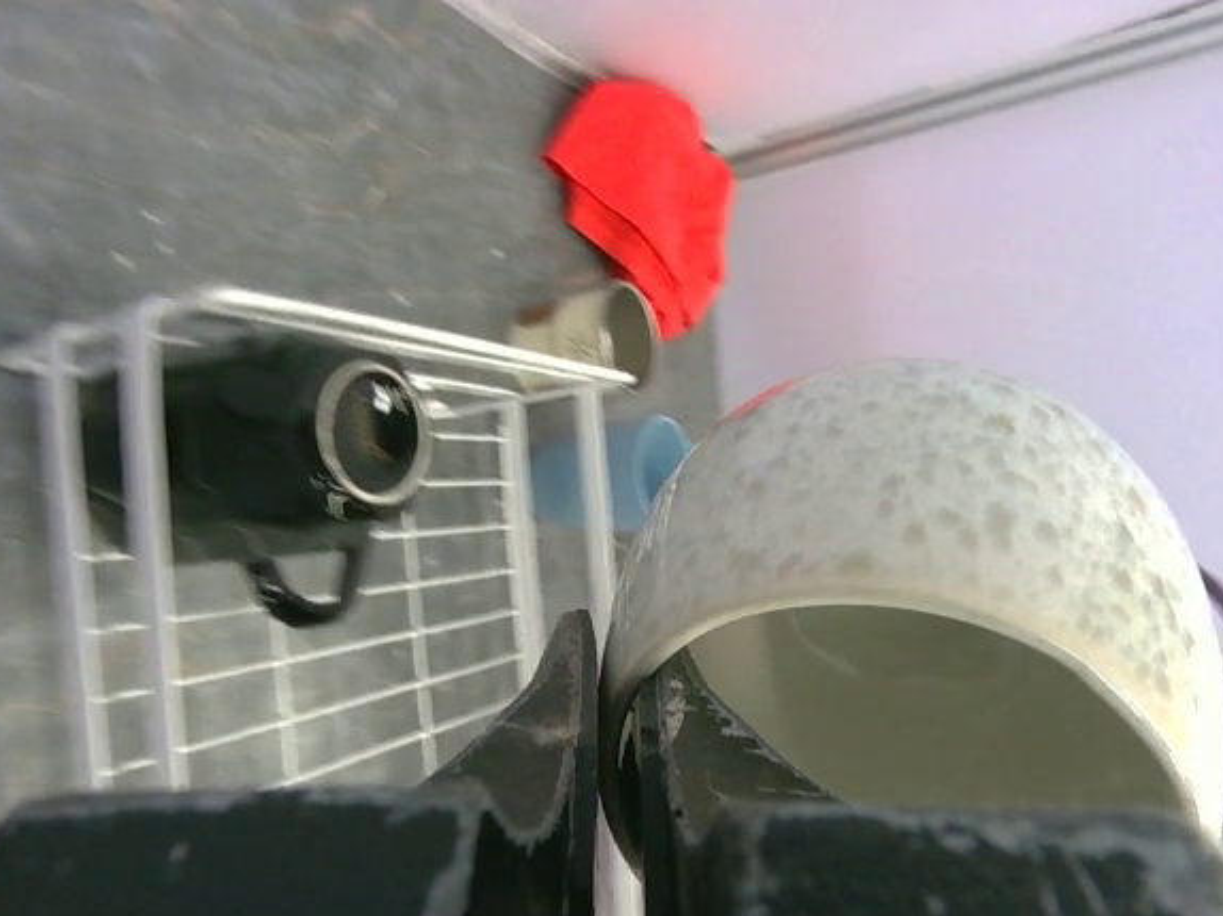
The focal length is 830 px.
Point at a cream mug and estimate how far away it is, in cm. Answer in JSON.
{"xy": [927, 580], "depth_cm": 9.3}
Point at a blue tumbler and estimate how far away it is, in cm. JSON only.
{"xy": [648, 448], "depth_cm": 59.1}
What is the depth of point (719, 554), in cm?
10.7
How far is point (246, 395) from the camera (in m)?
0.25
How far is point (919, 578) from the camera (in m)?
0.09
